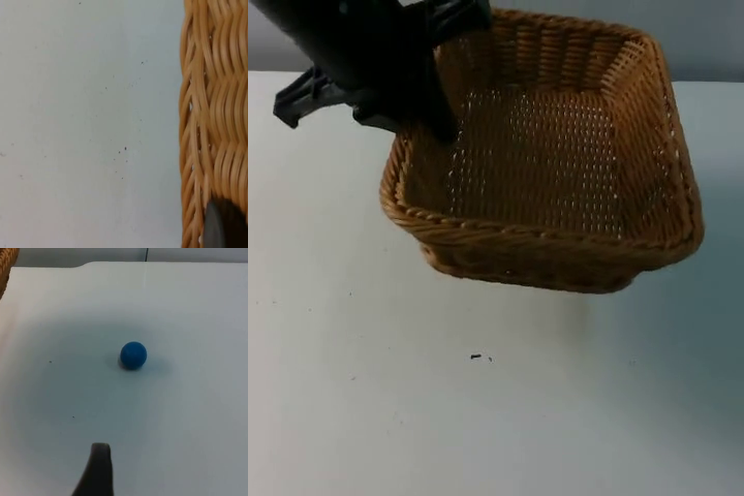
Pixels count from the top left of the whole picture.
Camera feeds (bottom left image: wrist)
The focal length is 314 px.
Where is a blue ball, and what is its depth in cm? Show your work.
Position in the image: (133, 354)
Edges: (128, 370), (138, 342)
Apparent size = sqrt((138 - 128)**2 + (370 - 342)**2) = 30 px
Physical size ~ 4.9 cm
Distance from the camera = focal length * physical size / apparent size = 314 * 4.9 / 30 = 51.3 cm
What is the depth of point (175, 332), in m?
0.581
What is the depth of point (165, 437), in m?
0.440
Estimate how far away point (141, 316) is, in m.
0.614
